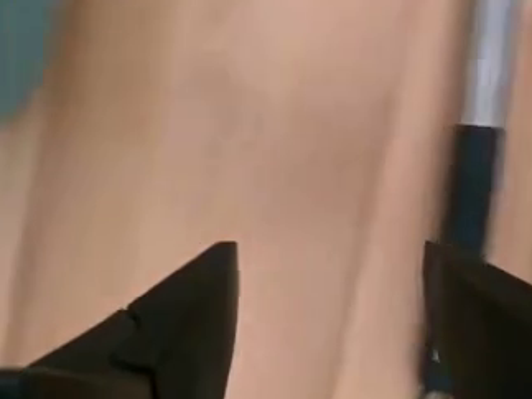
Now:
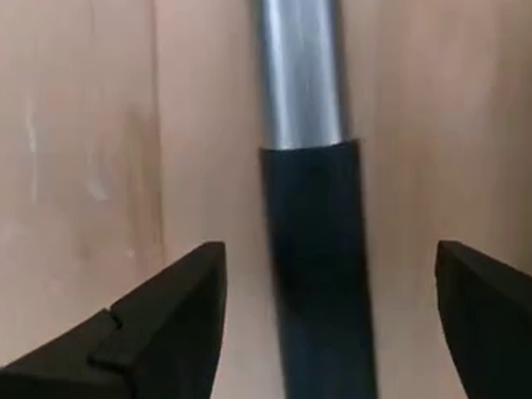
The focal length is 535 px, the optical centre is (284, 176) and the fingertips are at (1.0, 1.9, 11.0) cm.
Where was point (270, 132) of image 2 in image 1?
[463, 114]
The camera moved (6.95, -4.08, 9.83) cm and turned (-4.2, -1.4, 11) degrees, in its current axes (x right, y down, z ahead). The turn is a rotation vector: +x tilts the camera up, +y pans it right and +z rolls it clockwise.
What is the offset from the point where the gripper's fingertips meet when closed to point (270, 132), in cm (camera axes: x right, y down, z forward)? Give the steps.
Same point in image 1: (463, 114)
Lens distortion: small
With the camera's turn undone = (463, 114) rotated by (4.2, 1.4, -11) degrees = (461, 38)
Disparity in x = 461 − 270 = 191 px
Pixels from centre = 461 − 284 = 177 px
Depth = (focal length × move right − pixels from centre × move ahead) ÷ disparity = (535 × 6.95 − 177 × 9.83) ÷ 191 = (3718.25 − 1739.91) ÷ 191 = 1978.34 ÷ 191 = 10.4 cm
Right of the camera = (x − centre x) × depth ÷ focal length = (270 − 284) × 10.4 ÷ 535 = -0.3 cm
Down from the camera = (y − centre y) × depth ÷ focal length = (132 − 176) × 10.4 ÷ 535 = -0.9 cm
From the fingertips = (right, down, depth) − fingertips = (-0.3, -0.9, 10.4) − (1.0, 1.9, 11.0) = (-1.3, -2.8, -0.6) cm
Between the fingers? no
